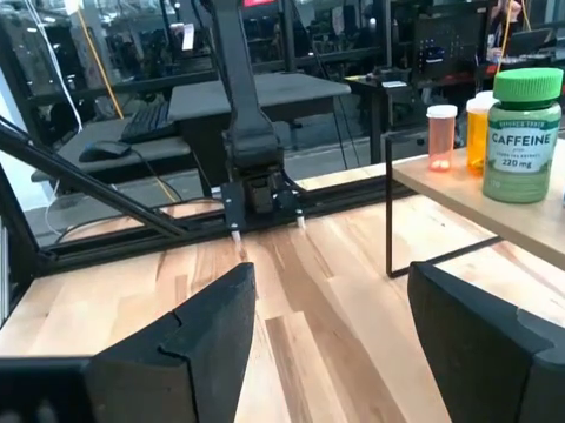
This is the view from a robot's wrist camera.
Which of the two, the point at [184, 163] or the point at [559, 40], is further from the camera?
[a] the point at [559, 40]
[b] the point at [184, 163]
a
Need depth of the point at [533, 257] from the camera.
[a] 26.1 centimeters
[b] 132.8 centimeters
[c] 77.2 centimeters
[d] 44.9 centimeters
d
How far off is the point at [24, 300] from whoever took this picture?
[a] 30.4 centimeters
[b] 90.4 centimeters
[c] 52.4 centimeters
c
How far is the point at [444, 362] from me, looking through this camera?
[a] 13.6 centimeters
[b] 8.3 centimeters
b
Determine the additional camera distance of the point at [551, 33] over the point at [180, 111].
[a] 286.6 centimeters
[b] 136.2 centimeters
b
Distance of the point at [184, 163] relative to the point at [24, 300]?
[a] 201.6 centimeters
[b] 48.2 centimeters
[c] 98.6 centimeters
b
